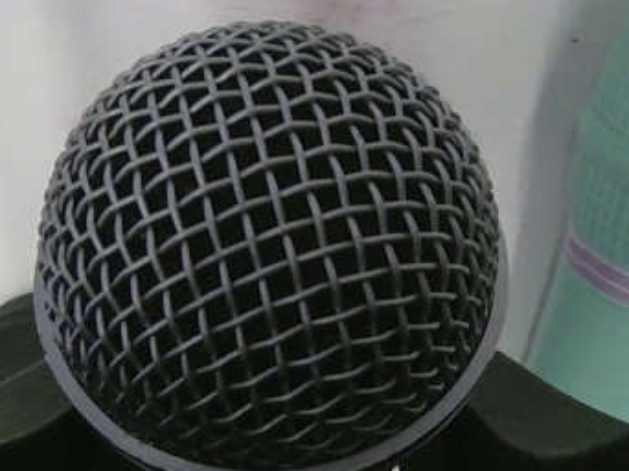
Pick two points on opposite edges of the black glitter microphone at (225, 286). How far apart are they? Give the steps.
True size ≈ 5.2 cm
Edges: (48, 189), (453, 411)
Size in pixels = √((453 - 48)² + (411 - 189)²) = 462 px
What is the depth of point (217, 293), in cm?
7.0
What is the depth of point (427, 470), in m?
0.10
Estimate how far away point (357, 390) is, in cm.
7.2
